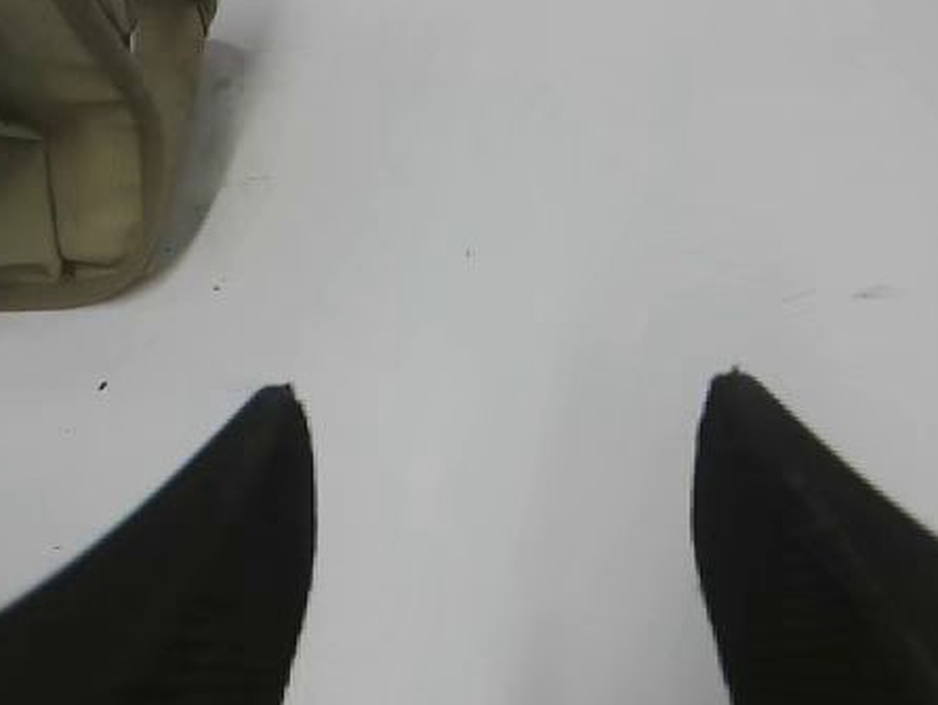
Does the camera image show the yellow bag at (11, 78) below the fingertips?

no

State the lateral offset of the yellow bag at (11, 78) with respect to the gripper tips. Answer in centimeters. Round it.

16 to the left

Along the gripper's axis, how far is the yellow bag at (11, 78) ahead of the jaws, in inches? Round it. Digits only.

10

